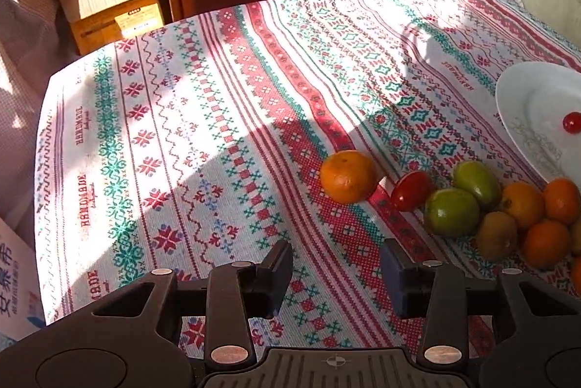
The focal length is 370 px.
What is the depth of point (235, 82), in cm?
27.2
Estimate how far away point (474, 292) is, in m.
0.088
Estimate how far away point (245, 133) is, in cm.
23.9
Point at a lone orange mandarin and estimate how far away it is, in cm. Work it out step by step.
Pixel: (349, 176)
Opposite edges: (320, 183), (376, 170)
Span in pixels = sqrt((376 - 320)**2 + (183 - 170)**2) = 57 px
Real span ~ 3.2 cm
Depth = focal length * real span / span in pixels = 370 * 3.2 / 57 = 20.8 cm
